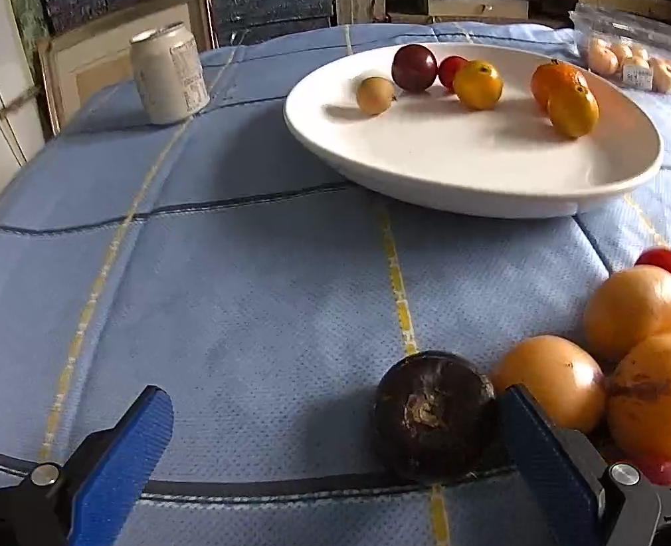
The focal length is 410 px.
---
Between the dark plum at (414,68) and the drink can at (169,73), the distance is 21.1 cm.
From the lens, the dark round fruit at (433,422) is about 11.3 cm away.
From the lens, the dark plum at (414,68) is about 29.2 cm away.
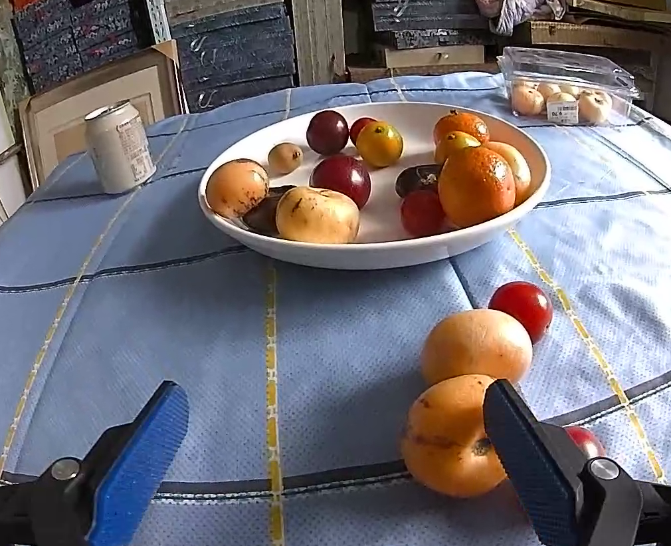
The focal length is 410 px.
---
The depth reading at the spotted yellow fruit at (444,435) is 11.9 cm.
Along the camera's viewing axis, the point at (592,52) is 110.7 cm out.
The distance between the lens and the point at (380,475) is 14.5 cm.
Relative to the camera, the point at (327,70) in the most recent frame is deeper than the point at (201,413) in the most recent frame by 109.8 cm.
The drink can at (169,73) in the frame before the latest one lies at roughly 31.0 cm from the camera.
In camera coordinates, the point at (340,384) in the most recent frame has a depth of 18.2 cm.
